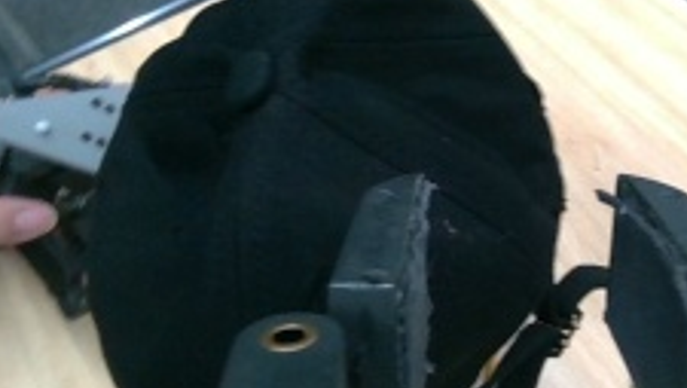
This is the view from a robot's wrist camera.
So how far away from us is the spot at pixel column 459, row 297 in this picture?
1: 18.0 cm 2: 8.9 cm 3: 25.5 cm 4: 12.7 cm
1: 18.0 cm
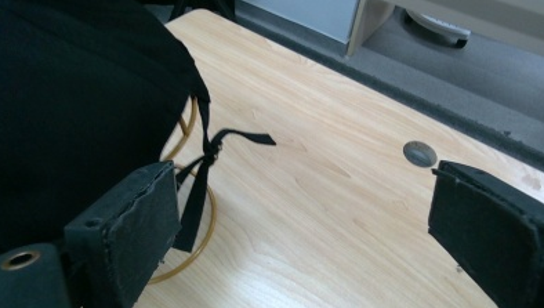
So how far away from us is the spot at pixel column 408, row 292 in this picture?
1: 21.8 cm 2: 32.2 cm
2: 32.2 cm
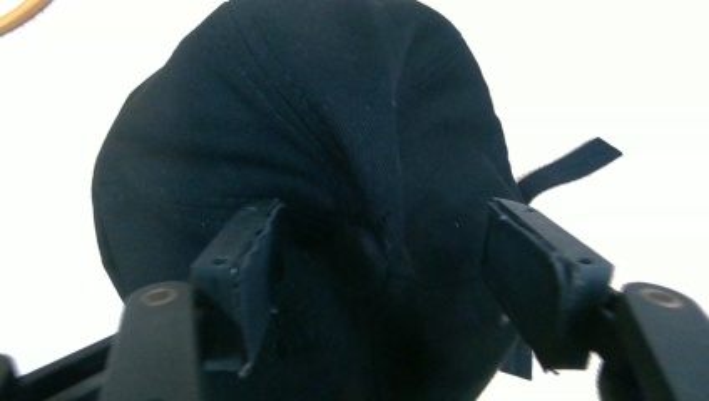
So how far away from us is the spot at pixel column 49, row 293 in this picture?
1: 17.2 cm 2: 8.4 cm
1: 17.2 cm
